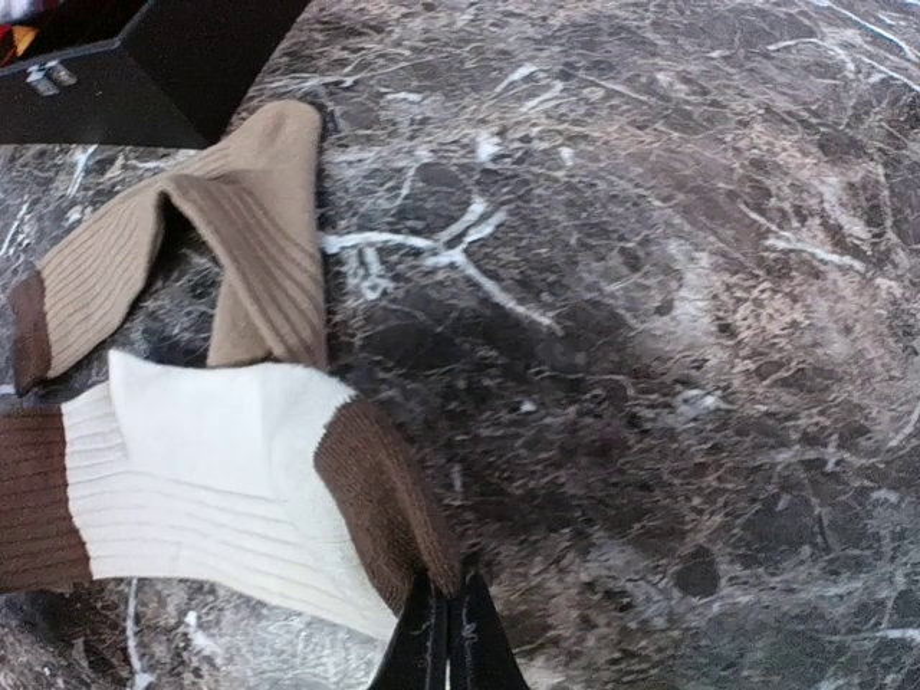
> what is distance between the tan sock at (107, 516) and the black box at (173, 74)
Approx. 180 mm
